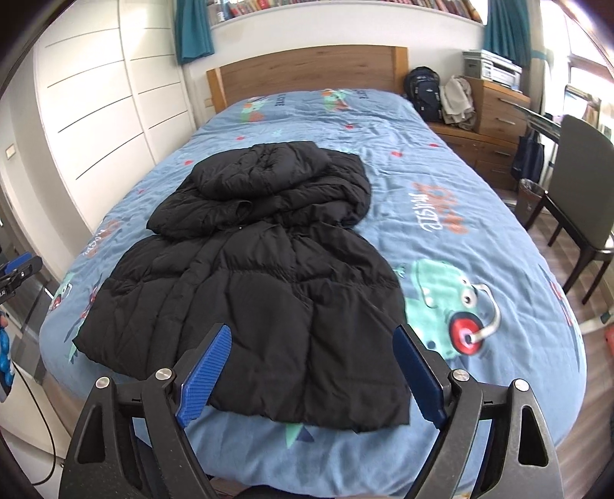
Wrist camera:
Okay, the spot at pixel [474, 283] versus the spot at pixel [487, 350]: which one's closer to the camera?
spot at pixel [487, 350]
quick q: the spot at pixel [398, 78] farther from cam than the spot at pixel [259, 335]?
yes
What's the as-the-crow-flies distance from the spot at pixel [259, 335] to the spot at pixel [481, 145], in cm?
182.0
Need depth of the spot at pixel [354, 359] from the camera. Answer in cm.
22.3
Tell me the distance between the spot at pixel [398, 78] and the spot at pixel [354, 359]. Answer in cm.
186.9
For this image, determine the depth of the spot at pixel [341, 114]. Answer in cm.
110.4
